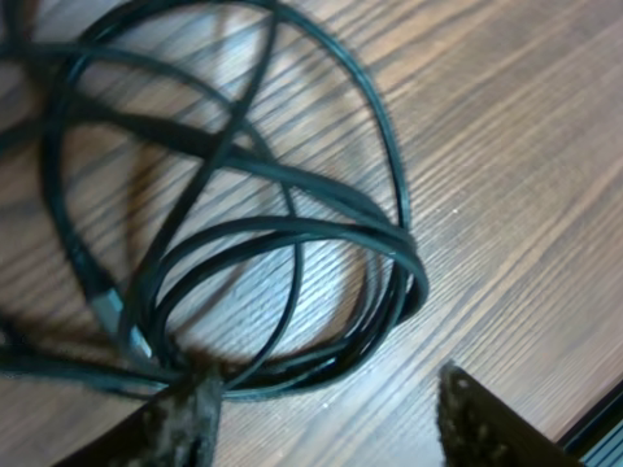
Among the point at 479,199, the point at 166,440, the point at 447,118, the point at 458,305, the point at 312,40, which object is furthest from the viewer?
the point at 458,305

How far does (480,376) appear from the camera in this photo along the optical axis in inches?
9.65

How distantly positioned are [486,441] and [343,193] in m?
0.110

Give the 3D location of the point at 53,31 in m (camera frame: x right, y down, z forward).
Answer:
(-0.067, -0.053, 0.113)

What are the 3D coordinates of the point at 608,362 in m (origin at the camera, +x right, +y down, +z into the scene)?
(0.225, 0.098, 0.303)

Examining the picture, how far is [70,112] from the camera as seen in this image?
0.398 feet

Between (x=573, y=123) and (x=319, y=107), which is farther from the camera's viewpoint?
(x=573, y=123)

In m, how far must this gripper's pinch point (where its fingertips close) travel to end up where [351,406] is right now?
0.129

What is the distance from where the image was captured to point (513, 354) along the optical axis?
0.250m

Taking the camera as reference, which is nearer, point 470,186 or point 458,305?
point 470,186

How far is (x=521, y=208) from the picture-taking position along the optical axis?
8.06 inches

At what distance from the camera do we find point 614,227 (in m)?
0.241

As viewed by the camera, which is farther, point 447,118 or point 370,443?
point 370,443

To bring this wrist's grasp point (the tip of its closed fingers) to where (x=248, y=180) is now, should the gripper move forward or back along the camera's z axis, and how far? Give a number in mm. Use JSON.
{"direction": "forward", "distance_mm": 53}

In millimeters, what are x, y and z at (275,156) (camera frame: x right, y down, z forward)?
(-12, -27, 148)

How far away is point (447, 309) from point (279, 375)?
0.297 ft

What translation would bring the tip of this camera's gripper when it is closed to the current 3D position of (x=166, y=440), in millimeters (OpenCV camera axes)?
(-27, -2, -30)

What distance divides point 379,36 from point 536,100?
0.086 meters

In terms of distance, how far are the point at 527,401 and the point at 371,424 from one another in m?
0.128

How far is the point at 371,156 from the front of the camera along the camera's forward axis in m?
0.162

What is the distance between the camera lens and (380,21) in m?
0.143

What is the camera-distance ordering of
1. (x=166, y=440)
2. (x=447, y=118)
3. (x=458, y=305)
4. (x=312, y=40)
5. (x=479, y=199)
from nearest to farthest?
1. (x=166, y=440)
2. (x=312, y=40)
3. (x=447, y=118)
4. (x=479, y=199)
5. (x=458, y=305)

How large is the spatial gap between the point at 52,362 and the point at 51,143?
0.073 m

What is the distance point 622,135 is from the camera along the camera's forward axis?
21.3 centimetres

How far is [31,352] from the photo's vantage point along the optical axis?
14.2cm

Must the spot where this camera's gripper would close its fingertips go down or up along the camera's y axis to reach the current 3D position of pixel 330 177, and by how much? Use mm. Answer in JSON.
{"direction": "up", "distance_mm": 55}
